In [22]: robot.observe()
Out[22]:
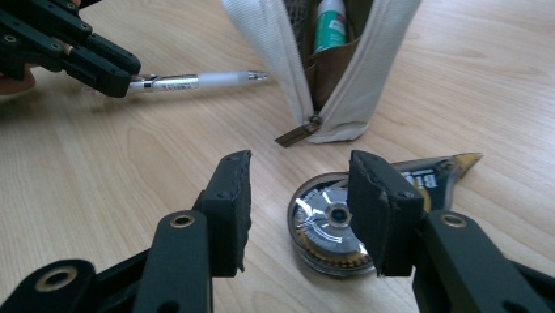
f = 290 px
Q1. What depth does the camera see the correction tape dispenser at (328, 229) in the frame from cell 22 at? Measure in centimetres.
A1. 12.7 centimetres

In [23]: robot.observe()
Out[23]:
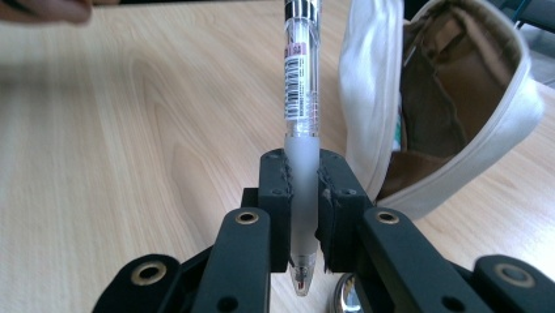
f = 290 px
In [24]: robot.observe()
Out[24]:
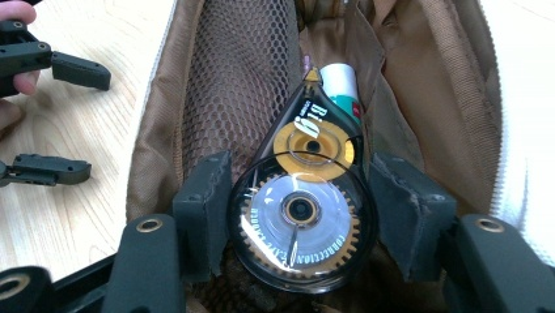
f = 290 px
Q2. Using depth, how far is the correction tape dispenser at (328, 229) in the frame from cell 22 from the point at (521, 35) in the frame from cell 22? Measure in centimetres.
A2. 22.2 centimetres

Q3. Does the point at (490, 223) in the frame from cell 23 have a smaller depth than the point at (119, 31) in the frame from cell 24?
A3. yes

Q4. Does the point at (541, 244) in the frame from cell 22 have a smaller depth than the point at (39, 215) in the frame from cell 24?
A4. yes

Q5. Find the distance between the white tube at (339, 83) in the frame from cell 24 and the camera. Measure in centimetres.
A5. 17.1 centimetres

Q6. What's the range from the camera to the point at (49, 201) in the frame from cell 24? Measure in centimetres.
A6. 20.6 centimetres

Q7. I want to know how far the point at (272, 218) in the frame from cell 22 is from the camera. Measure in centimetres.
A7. 15.0 centimetres

